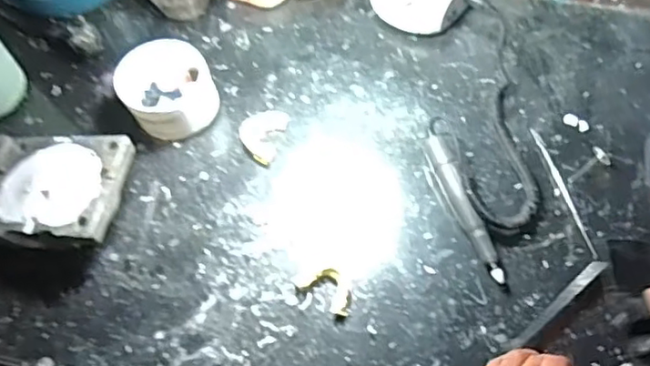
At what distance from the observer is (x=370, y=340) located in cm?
57.4

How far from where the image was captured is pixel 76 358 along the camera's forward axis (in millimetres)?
598

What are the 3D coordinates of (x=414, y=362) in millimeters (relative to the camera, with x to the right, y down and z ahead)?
(84, 166, 560)

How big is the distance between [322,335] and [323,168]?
182mm

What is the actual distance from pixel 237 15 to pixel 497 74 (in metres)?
0.33

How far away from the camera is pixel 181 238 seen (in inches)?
25.21

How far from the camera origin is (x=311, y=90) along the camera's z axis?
713 millimetres

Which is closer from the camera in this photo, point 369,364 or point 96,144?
point 369,364

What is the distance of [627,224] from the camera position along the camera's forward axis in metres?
0.59

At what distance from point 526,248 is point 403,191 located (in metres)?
0.14

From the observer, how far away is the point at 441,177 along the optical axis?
62.5 centimetres

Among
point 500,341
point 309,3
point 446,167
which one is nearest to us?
point 500,341

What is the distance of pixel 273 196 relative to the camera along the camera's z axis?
656mm

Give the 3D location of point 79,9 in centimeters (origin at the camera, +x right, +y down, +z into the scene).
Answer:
(-29.8, -21.3, 78.7)

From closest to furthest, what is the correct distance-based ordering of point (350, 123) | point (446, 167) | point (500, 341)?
point (500, 341)
point (446, 167)
point (350, 123)

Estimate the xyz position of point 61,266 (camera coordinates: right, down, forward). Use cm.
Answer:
(-25.4, 8.1, 63.4)

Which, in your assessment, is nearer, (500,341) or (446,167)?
(500,341)

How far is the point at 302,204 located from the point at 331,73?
0.17 meters

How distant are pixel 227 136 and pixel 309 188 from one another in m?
0.11

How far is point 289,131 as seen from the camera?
0.69 m

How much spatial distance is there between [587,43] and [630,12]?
0.265 ft

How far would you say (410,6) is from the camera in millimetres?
704

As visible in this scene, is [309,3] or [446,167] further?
[309,3]
